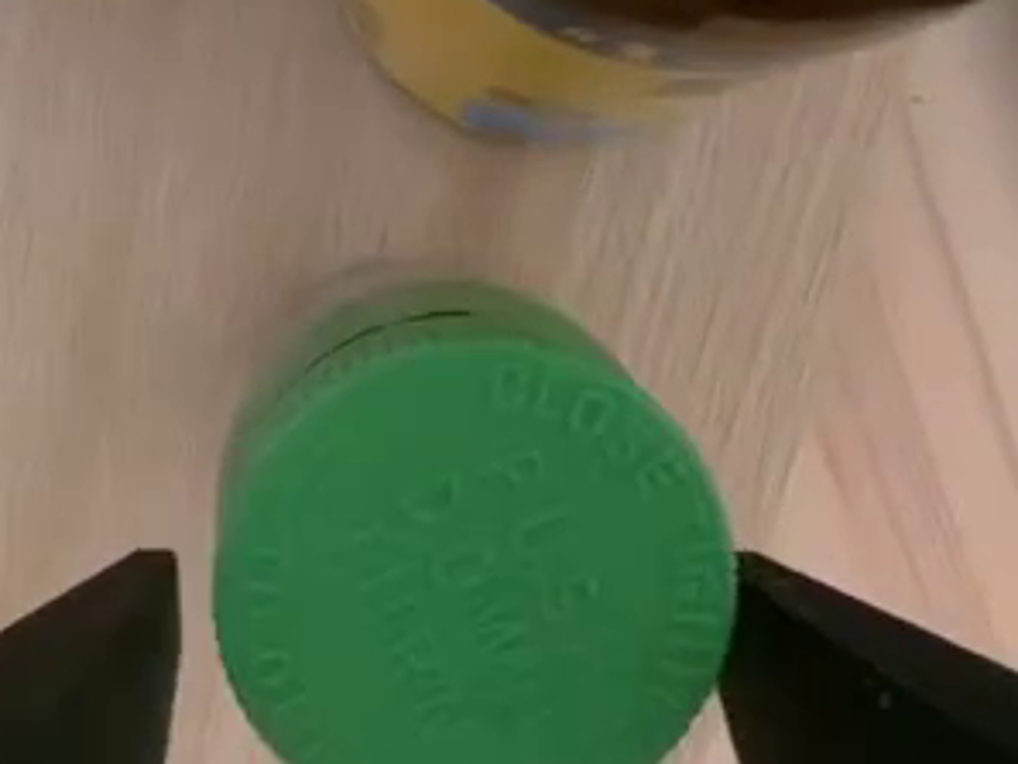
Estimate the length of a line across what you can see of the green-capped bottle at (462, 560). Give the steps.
True span ~ 4.4 cm
Opposite edges: (214, 560), (735, 560)
Span in the image = 735 - 214 = 521 px
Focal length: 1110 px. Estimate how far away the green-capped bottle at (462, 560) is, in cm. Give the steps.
Distance = focal length * true span / span in the image = 1110 * 4.4 / 521 = 9.4 cm
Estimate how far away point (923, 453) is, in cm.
23.1
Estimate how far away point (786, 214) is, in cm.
18.4
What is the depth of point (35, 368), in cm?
18.6
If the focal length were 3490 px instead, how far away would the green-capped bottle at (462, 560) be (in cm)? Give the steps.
Distance = focal length * true span / span in the image = 3490 * 4.4 / 521 = 29.5 cm
